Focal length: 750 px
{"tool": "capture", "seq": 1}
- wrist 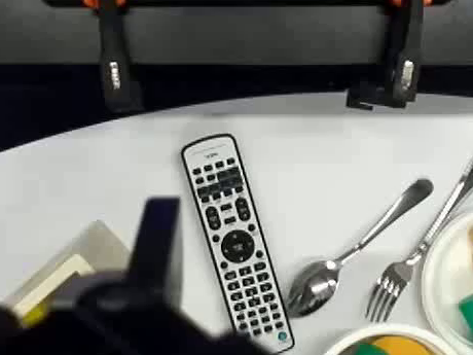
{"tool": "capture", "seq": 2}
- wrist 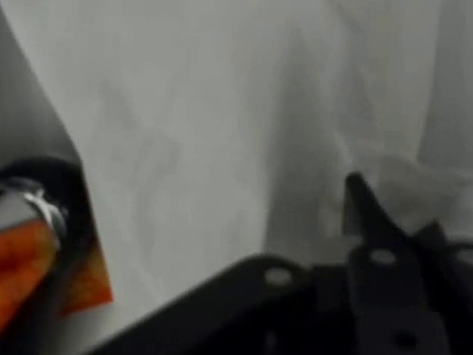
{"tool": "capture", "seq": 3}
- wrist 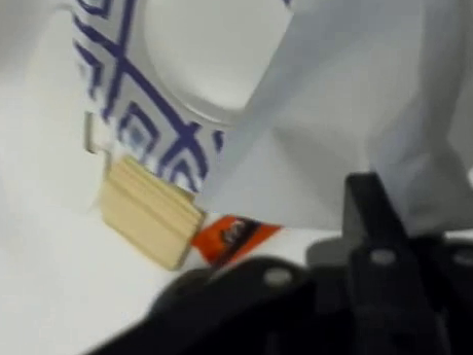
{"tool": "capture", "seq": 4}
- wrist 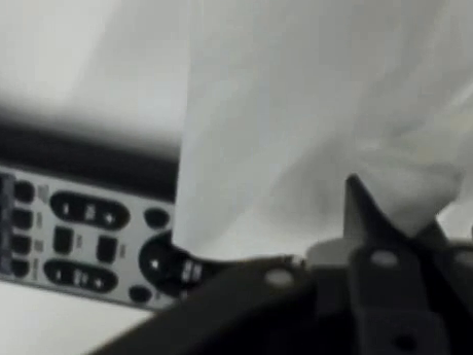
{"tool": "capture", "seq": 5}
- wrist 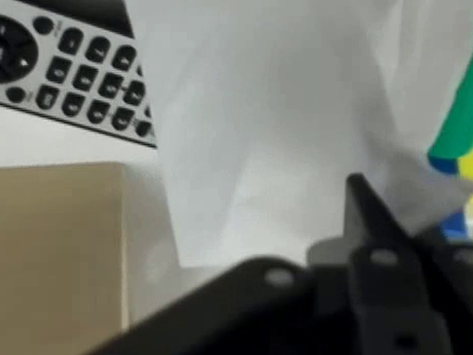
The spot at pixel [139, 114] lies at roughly 29.2 cm from the camera.
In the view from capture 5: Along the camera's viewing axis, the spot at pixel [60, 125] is 31.7 cm out.
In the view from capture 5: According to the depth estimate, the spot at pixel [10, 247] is 28.7 cm from the camera.
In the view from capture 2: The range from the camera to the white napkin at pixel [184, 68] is 16.9 cm.
